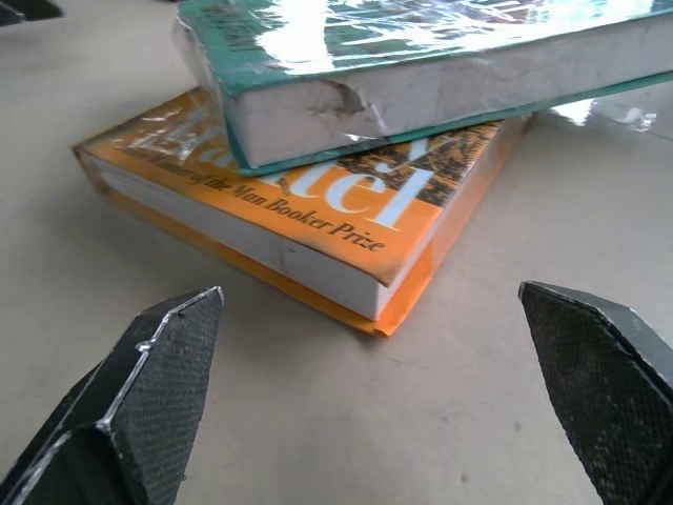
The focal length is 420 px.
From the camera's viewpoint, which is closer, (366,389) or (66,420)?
(66,420)

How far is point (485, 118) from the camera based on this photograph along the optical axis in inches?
7.00

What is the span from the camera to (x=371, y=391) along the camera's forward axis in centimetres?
13.5

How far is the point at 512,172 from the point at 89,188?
22.4 centimetres

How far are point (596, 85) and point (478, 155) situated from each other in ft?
0.267

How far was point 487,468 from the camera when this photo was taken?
0.379 feet

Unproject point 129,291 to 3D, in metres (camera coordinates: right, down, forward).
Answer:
(-0.084, 0.017, 0.173)

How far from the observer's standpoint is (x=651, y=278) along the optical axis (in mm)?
159

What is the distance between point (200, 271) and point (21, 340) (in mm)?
68

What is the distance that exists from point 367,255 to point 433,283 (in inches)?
2.01

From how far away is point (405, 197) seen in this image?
0.146 meters

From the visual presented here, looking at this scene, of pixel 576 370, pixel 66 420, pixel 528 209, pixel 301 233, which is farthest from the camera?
pixel 528 209

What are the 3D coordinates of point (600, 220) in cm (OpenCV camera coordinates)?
(12.2, -1.4, 18.4)

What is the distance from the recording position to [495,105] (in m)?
0.176

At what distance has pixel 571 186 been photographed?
0.203 meters

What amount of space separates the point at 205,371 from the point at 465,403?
0.272ft

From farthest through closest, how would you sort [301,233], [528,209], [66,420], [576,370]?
[528,209] > [301,233] > [576,370] > [66,420]

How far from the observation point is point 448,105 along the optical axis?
166mm

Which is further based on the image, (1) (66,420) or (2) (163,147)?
(2) (163,147)

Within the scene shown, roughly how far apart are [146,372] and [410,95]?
0.135 meters

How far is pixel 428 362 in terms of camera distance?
0.458 ft

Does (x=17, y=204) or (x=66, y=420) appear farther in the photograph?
(x=17, y=204)

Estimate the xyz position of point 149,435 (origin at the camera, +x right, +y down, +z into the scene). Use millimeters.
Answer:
(-28, 29, 64)
